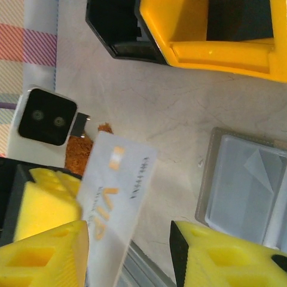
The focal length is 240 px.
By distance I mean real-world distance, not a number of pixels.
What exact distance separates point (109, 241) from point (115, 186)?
23 mm

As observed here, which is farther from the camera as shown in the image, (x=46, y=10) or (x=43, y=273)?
(x=46, y=10)

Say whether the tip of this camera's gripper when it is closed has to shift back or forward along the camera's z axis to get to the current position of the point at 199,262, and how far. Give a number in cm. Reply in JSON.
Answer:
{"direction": "back", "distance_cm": 3.0}

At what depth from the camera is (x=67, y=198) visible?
12.8cm

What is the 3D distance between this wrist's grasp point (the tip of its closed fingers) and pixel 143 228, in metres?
0.27

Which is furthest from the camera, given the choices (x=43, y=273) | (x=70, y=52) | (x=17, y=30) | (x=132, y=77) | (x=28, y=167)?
(x=17, y=30)

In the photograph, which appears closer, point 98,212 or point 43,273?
point 43,273

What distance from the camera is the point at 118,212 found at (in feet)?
0.33

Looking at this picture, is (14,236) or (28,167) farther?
(28,167)

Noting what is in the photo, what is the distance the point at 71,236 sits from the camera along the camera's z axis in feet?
0.24

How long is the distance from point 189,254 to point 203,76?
21.8cm

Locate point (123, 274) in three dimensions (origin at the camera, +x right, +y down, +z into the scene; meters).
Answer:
(-0.034, 0.222, 0.392)

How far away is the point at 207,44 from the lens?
193mm

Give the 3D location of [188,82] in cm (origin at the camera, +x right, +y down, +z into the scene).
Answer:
(5.0, -6.9, 26.9)

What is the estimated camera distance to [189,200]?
275 millimetres

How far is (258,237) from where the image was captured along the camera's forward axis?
0.21 m

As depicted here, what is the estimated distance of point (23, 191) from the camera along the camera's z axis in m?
0.13

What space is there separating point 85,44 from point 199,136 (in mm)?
341

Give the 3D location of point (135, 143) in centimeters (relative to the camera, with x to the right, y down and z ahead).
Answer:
(-0.3, 0.0, 10.3)

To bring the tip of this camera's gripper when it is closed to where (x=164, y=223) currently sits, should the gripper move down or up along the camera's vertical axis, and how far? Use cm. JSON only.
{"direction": "down", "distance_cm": 6.9}

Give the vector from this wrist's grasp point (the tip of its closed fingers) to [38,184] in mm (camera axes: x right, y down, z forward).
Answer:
(-55, -12, 39)

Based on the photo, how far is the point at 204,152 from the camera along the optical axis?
10.06 inches

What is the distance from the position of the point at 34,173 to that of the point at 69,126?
0.06 meters

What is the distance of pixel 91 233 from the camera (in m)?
0.11

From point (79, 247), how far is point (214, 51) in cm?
17.7

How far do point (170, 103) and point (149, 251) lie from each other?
0.21 m

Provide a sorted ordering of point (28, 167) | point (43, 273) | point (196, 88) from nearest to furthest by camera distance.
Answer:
1. point (43, 273)
2. point (28, 167)
3. point (196, 88)
